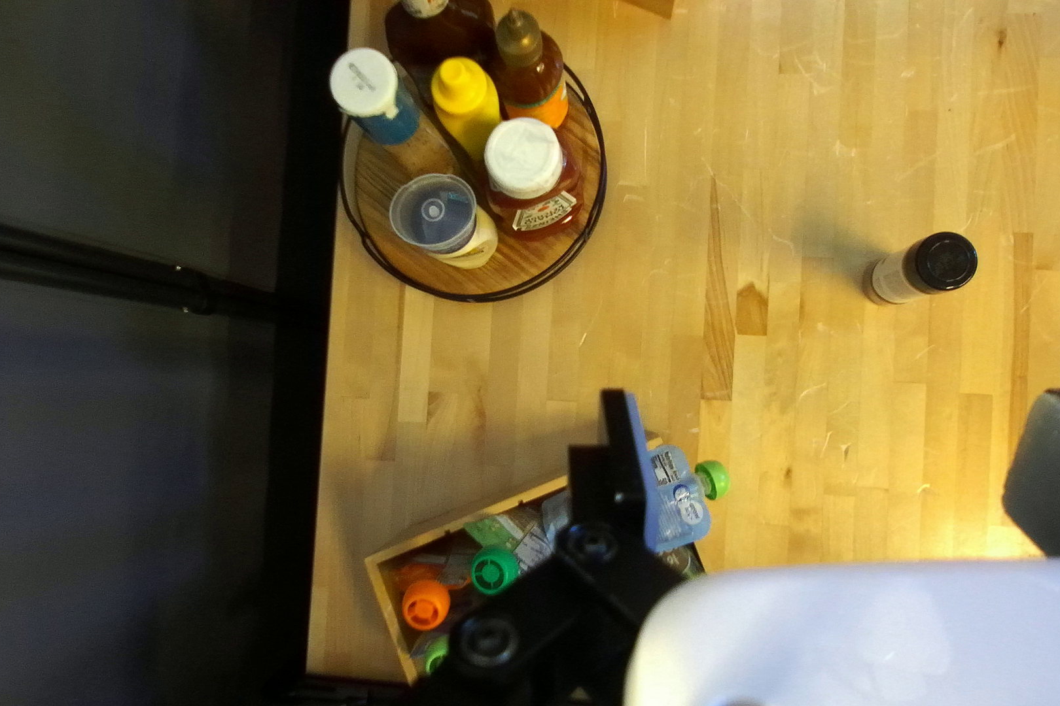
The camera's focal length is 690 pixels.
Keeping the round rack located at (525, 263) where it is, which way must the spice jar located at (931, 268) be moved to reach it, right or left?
left

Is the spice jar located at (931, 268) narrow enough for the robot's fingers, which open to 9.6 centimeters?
Yes.

